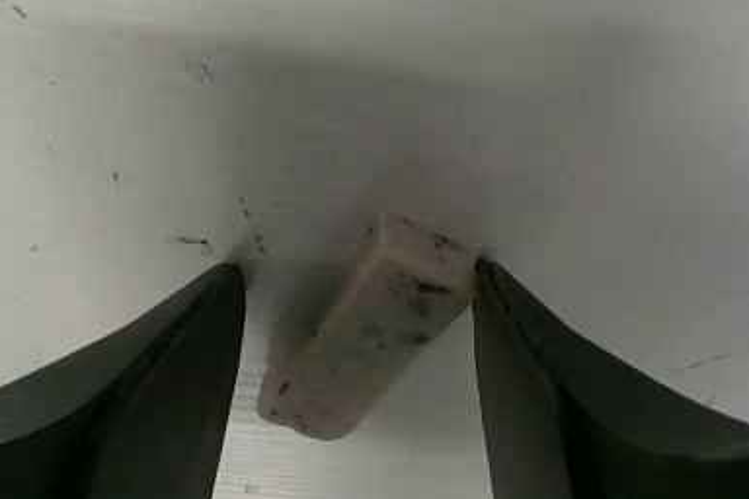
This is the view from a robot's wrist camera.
Query: How far am I from the small cream eraser @ x=359, y=334, measured at the fingertips in mm?
Result: approximately 12 mm
